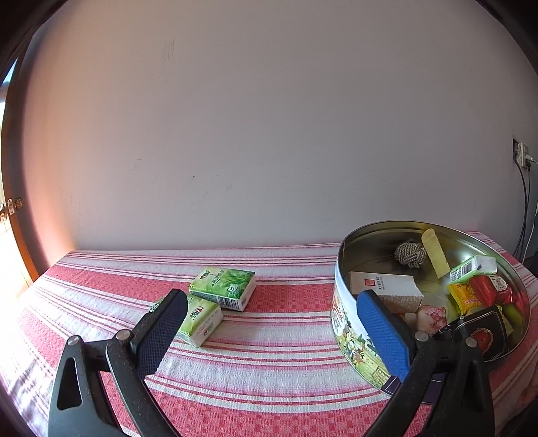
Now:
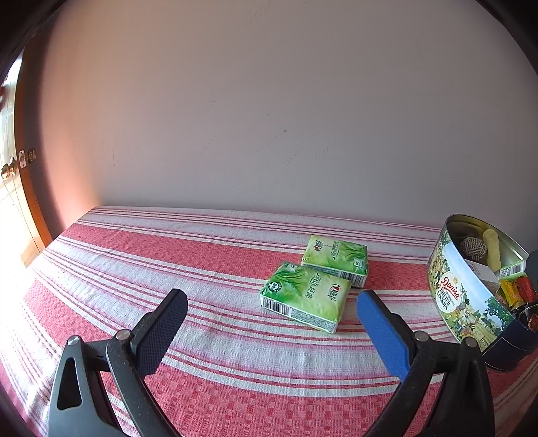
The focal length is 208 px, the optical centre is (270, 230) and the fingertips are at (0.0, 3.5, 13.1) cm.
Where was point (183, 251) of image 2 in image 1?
[121, 284]
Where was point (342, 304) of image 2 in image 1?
[202, 323]
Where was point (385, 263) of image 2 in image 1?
[284, 286]
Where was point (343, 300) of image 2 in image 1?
[203, 319]
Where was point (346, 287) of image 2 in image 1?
[208, 309]
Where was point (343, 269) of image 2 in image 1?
[218, 294]
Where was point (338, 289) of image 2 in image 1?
[200, 310]
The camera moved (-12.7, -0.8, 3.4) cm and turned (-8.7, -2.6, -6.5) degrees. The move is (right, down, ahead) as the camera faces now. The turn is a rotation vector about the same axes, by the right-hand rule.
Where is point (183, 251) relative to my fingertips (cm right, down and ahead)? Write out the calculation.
Same point in image 1: (121, 284)
Lens distortion: too large to triangulate
Depth ≈ 25.2 cm
Right of the camera ≈ -11.3 cm
Down from the camera ≈ 2.7 cm
From the fingertips = (right, down, depth) − fingertips = (-11.3, 2.7, 25.2) − (0.0, 3.5, 13.1) = (-11.3, -0.8, 12.1) cm
Would the fingertips close on that exact spot? no
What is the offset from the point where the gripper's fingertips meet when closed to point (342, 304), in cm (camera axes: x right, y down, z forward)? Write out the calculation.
Same point in image 1: (202, 323)
Lens distortion: too large to triangulate
Depth ≈ 15.6 cm
Right of the camera ≈ 5.9 cm
Down from the camera ≈ 6.1 cm
From the fingertips = (right, down, depth) − fingertips = (5.9, 6.1, 15.6) − (0.0, 3.5, 13.1) = (5.9, 2.6, 2.5) cm
Would the fingertips close on that exact spot? no
